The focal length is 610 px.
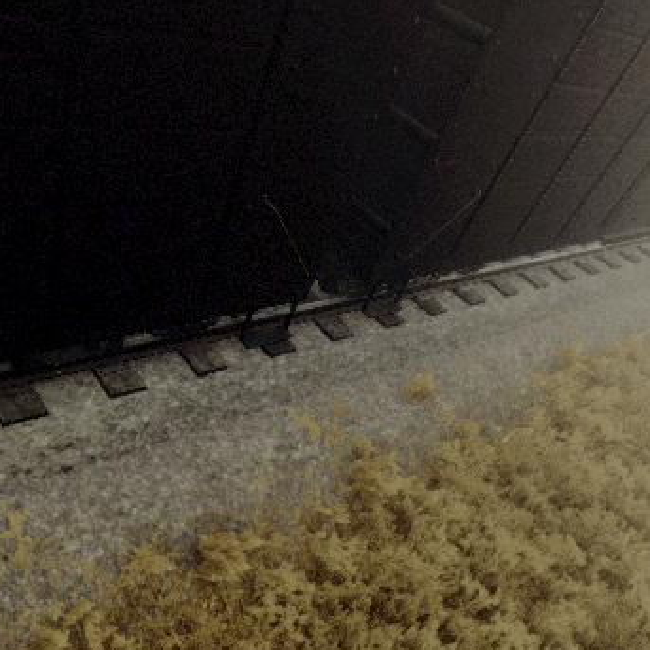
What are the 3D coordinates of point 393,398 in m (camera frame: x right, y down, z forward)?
(0.81, 0.96, 7.64)

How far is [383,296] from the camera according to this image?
898 cm

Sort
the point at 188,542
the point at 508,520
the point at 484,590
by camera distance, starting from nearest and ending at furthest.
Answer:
the point at 188,542 → the point at 484,590 → the point at 508,520

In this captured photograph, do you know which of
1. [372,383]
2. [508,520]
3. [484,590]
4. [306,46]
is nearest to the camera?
[306,46]

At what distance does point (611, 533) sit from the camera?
290 inches

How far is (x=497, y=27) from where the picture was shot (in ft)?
18.0

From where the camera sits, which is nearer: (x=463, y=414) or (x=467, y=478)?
(x=467, y=478)

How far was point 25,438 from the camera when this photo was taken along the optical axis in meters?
4.92

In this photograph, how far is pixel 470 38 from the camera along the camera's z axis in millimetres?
5669

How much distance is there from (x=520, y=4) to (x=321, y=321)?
3.85 meters

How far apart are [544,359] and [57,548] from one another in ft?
25.7

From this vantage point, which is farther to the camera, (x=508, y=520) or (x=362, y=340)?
(x=362, y=340)

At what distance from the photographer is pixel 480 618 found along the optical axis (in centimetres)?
612

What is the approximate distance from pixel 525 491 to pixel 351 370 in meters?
2.63

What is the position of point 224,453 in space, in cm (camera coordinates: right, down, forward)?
(-101, 131, 586)

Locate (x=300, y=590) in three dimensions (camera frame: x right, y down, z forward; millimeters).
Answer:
(-224, 2467, 5327)

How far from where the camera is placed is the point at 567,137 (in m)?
7.62

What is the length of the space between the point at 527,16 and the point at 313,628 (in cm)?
543

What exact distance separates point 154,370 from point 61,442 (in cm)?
138

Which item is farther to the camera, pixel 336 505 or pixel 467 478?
pixel 467 478

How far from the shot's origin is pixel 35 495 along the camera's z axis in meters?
4.67

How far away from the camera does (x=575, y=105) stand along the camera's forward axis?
7230 mm

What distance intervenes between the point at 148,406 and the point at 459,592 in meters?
3.74
